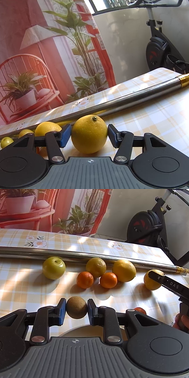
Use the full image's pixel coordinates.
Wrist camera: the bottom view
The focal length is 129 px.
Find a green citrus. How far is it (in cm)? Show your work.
Location: (53, 268)
Opposite edges: (45, 276), (61, 259)
Size in the image = sqrt((61 - 45)^2 + (276 - 259)^2) = 23 px
True size: about 4.7 cm
Distance = focal length * true size / size in the image = 129 * 4.7 / 23 = 26.4 cm
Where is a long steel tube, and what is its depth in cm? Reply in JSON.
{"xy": [27, 253], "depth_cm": 27.3}
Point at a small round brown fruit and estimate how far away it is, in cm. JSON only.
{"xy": [77, 307], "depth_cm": 13.5}
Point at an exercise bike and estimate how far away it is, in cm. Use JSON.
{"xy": [150, 223], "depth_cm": 101.6}
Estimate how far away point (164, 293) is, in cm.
32.0
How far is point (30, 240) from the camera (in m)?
0.349
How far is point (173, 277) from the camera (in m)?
0.398
